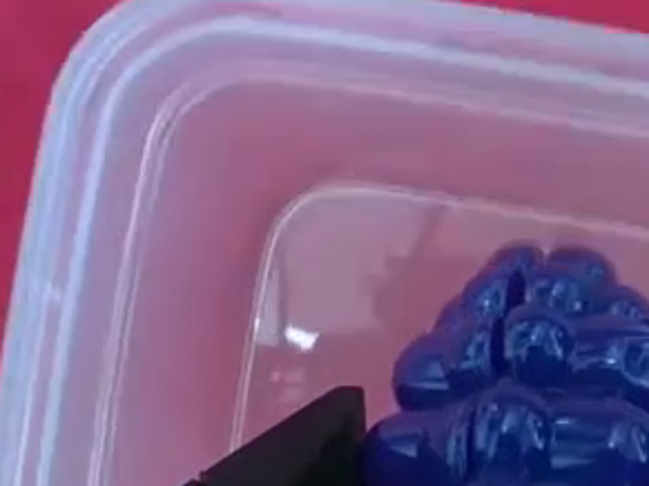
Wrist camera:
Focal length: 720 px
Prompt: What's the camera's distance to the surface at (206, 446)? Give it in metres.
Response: 0.153

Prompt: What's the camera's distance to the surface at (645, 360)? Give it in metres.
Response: 0.090

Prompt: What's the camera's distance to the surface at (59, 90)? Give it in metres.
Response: 0.111

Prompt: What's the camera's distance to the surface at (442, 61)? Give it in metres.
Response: 0.106

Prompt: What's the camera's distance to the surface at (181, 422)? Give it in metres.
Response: 0.143

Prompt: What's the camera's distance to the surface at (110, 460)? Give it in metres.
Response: 0.117

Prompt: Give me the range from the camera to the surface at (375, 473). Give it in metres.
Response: 0.092

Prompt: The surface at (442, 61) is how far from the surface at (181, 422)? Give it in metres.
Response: 0.084

